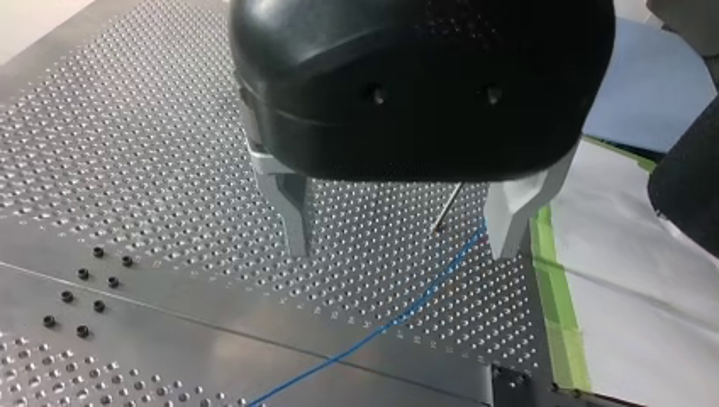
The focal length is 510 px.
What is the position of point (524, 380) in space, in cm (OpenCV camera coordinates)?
(18.3, 18.5, 59.4)

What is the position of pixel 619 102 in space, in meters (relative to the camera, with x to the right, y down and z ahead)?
(0.596, -0.274, 1.212)

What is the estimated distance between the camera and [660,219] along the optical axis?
101.4 centimetres

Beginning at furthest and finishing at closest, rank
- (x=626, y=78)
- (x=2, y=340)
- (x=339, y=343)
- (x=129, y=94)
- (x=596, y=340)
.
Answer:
(x=626, y=78) → (x=129, y=94) → (x=596, y=340) → (x=339, y=343) → (x=2, y=340)

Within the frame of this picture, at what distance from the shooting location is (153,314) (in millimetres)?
512

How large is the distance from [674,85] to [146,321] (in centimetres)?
132.3

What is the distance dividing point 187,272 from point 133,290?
0.057 meters

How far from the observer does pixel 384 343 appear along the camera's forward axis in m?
0.574

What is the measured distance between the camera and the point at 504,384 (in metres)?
0.581

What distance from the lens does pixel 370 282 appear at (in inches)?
24.80

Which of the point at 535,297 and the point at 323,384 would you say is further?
the point at 535,297

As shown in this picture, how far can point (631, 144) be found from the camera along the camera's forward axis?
3.734ft

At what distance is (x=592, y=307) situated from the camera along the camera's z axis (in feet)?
2.392

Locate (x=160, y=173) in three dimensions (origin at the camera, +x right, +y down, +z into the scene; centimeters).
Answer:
(-25.7, -5.7, 64.8)

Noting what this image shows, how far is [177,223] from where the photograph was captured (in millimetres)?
601

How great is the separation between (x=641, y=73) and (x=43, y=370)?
4.516ft

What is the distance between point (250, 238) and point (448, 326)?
0.261 meters

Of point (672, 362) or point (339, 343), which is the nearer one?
point (339, 343)

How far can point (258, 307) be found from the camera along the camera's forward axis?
55.5 centimetres

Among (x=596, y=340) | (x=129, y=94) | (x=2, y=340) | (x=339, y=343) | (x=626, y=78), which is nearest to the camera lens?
(x=2, y=340)

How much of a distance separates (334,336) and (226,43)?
2.003ft

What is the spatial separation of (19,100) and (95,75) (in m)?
0.114

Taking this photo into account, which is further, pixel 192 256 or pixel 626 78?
pixel 626 78
